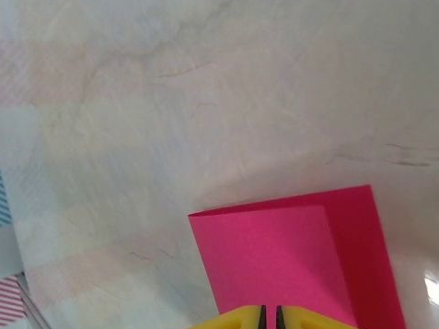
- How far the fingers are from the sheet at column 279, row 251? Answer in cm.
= 3.7
